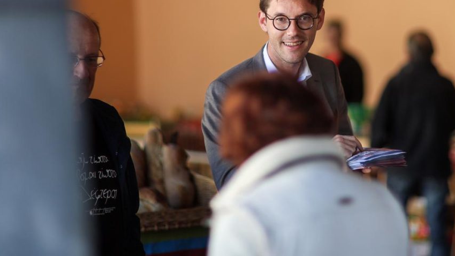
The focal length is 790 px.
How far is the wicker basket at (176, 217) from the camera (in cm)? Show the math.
Edges: (139, 201), (216, 191)
Real size ≈ 28.6 cm
Apparent size = √((216 − 139)² + (201 − 191)²) = 78 px
Depth = focal length × real size ÷ apparent size = 790 × 28.6 ÷ 78 = 289.7 cm
